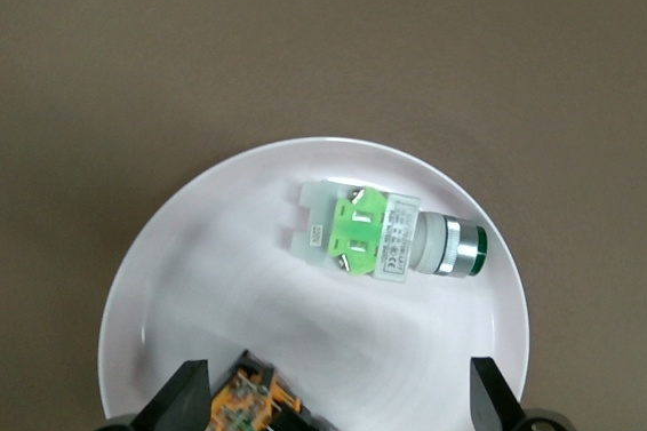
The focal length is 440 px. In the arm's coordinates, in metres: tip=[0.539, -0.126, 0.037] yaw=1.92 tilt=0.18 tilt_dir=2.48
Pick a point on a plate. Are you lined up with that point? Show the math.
Plate: at (209, 286)
Where the gripper would land: (330, 331)
Error right in the image ≈ -0.053 m
Error up in the image ≈ 0.024 m
Image right, in the arm's axes = (cos(yaw), sin(yaw)) = (cos(1.92), sin(1.92)) = (-0.342, 0.940)
Image up, in the arm's axes = (-sin(yaw), cos(yaw)) = (-0.940, -0.342)
Move = error right * image right + error up * image up = -0.053 * (-0.342, 0.940) + 0.024 * (-0.940, -0.342) = (-0.004, -0.058) m
Target = tip + move = (0.539, -0.126) + (-0.004, -0.058) = (0.535, -0.184) m
Distance to move = sqrt((-0.004)^2 + (-0.058)^2) = 0.058 m
Lined up (within 0.02 m)? 0.058 >= 0.02, so no
